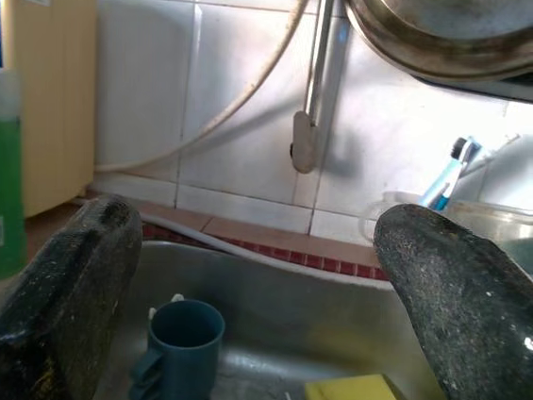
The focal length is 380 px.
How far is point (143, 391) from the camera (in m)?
0.38
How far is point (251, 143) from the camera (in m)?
0.51
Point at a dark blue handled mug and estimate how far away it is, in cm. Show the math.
Position in the image: (179, 352)
Edges: (147, 347), (218, 360)
Size in the image = sqrt((218 - 147)**2 + (360 - 347)**2) = 72 px
Physical size ~ 7.6 cm
Distance from the camera = focal length * physical size / size in the image = 380 * 7.6 / 72 = 40.1 cm
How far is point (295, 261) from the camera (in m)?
0.44
